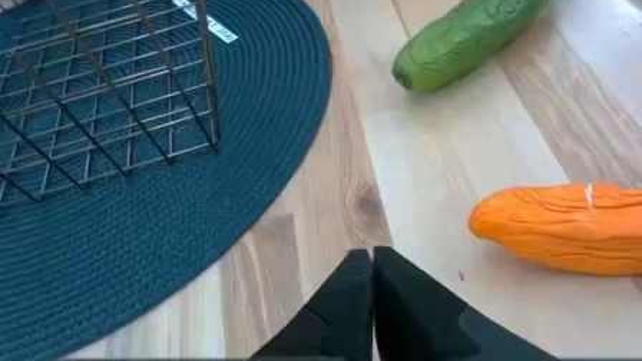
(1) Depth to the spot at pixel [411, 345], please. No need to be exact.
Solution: around 3 inches
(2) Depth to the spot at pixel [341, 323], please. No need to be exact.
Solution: around 3 inches
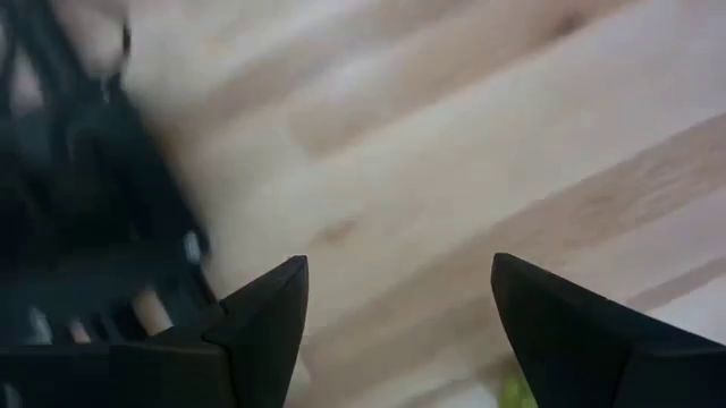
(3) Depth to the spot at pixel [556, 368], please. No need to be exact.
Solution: around 3 inches
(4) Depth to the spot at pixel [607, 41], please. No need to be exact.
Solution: around 9 inches
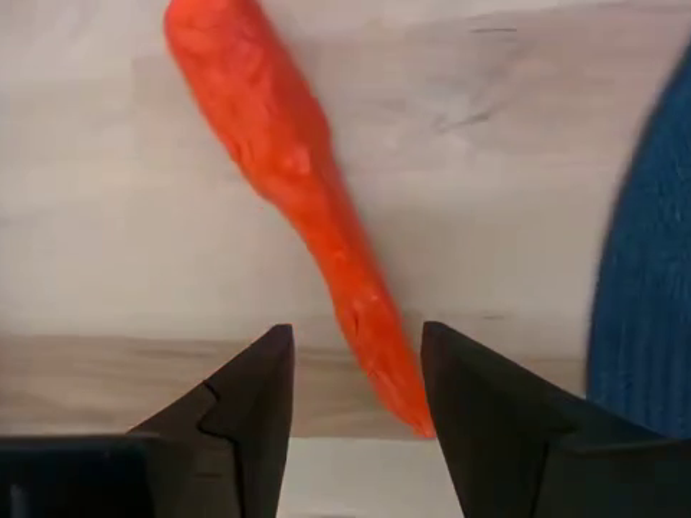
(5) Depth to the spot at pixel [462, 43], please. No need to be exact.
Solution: around 6 inches
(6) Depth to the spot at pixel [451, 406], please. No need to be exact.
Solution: around 3 inches
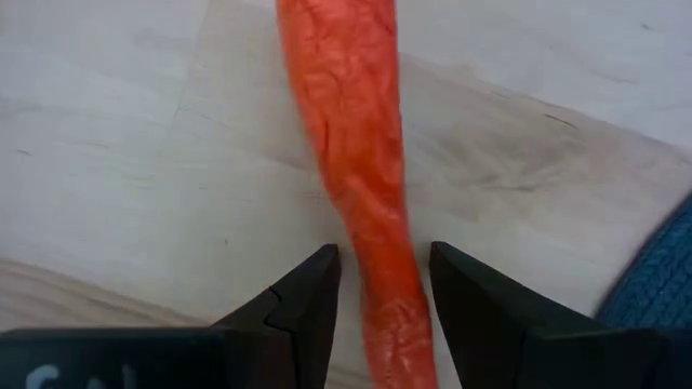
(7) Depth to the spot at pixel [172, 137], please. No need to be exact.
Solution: around 4 inches
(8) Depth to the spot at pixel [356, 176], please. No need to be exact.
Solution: around 4 inches
